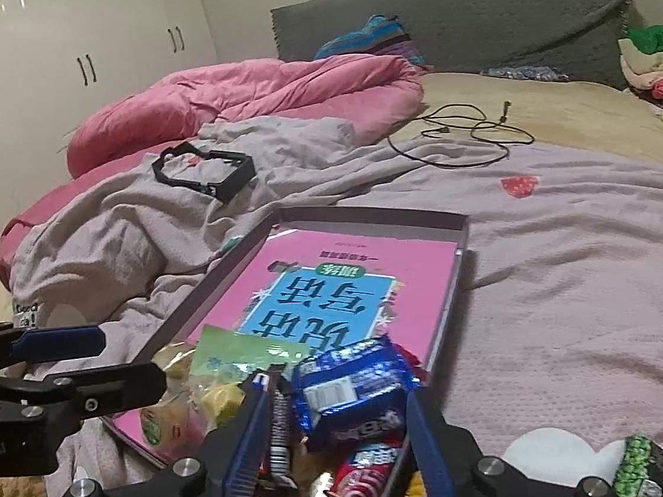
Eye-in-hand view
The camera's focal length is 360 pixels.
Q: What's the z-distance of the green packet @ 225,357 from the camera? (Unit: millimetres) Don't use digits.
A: two hundred thirty-five millimetres
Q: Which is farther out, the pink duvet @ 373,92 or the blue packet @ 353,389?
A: the pink duvet
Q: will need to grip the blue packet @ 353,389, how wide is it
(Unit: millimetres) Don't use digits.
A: sixty-seven millimetres
